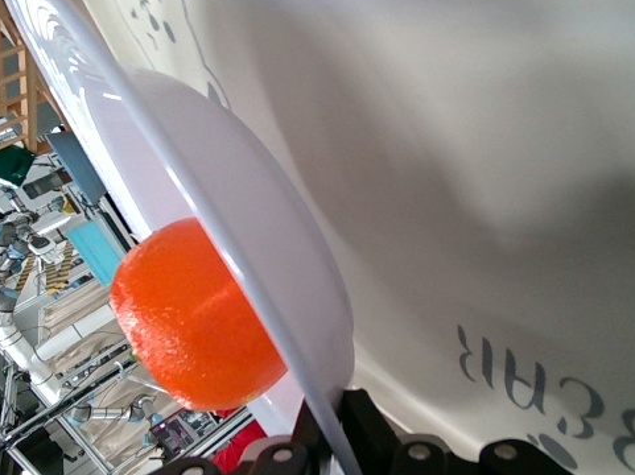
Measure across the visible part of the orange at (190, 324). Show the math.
Actual span ~ 6.6 cm
Edge pixels: (140, 243), (240, 404)
Span in the image = sqrt((240 - 140)**2 + (404 - 243)**2) = 190 px
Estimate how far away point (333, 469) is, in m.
0.158
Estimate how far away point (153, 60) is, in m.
0.301
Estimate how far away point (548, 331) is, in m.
0.140
